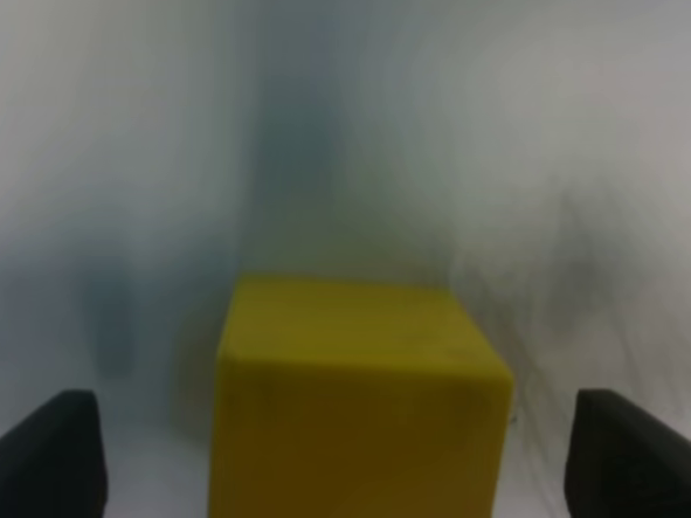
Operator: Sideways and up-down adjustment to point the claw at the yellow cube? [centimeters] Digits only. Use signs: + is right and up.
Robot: (+0.3, +1.5)
